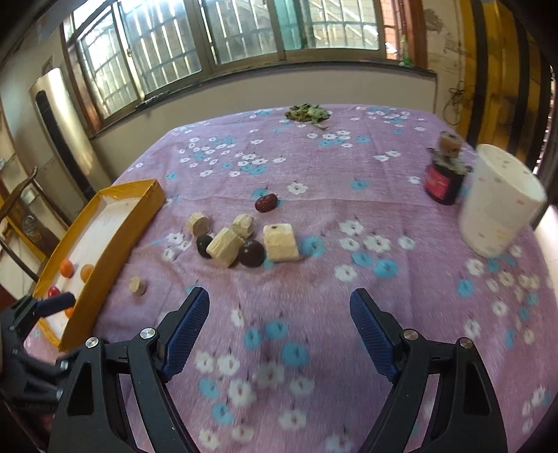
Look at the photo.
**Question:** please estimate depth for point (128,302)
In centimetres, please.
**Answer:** 20.5

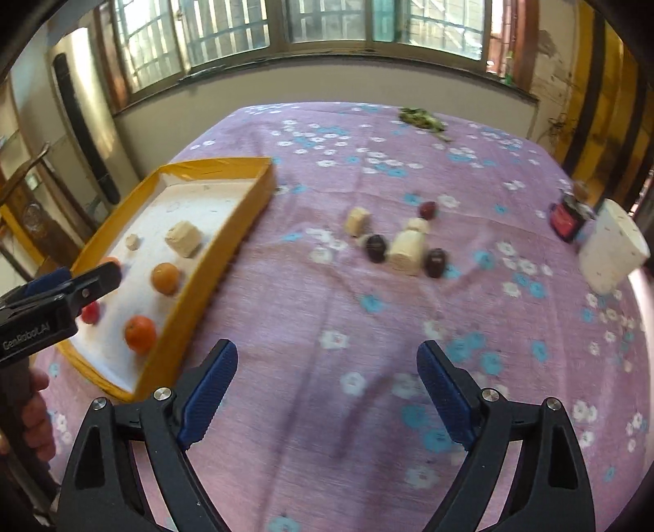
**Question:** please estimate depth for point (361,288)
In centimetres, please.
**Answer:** 21.5

